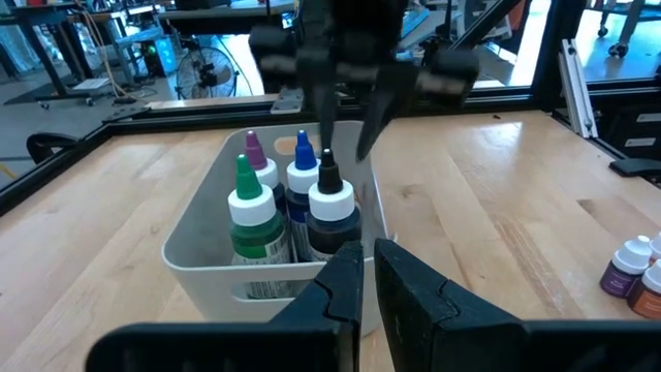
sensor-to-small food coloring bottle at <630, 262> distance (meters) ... 0.222
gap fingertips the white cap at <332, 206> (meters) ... 0.083
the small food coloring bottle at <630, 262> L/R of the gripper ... right
